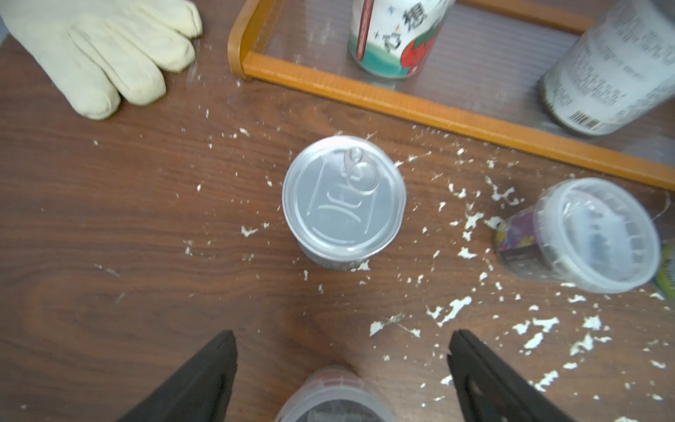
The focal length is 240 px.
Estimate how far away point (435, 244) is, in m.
0.20
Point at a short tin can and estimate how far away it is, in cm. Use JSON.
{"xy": [343, 193], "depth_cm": 14.6}
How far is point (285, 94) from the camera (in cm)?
23.6
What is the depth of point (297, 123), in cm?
22.8
